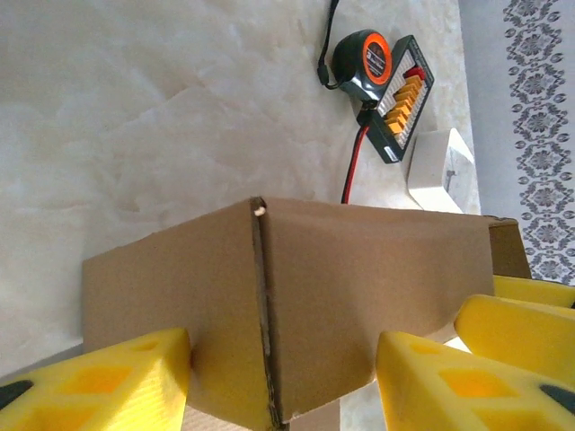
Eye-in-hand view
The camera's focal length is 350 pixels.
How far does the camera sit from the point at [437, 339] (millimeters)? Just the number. 131
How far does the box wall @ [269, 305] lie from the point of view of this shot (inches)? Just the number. 3.1
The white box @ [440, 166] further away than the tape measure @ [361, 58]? Yes
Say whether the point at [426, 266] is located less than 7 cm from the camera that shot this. No
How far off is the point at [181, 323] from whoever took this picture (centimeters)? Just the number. 10.4
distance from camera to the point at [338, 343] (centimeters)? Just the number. 9.1
